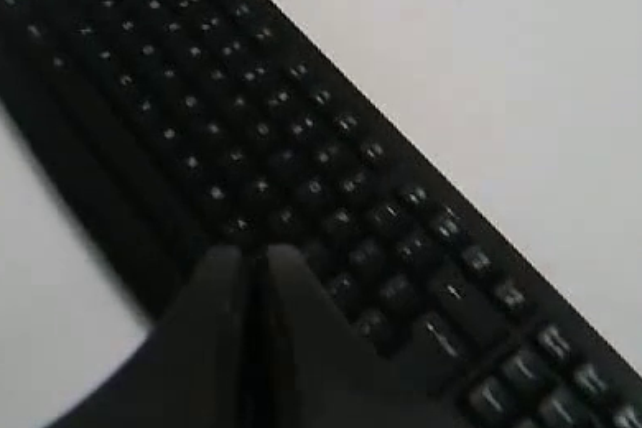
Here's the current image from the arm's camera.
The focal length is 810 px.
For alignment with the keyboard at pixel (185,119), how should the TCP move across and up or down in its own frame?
It's 2.5 cm left and 6.1 cm down.
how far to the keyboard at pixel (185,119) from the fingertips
Estimated at 27.1 cm.
